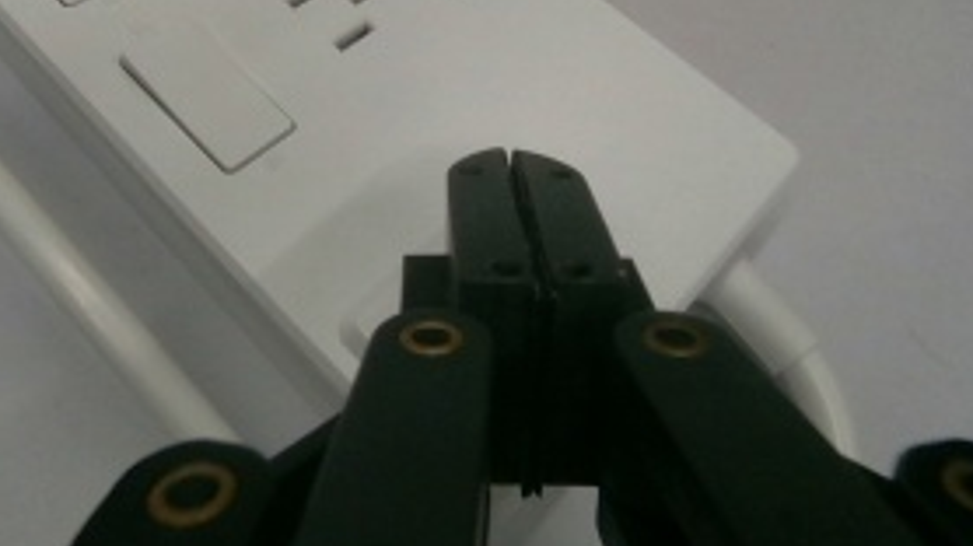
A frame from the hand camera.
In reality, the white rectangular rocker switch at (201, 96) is 0.5 inches wide.
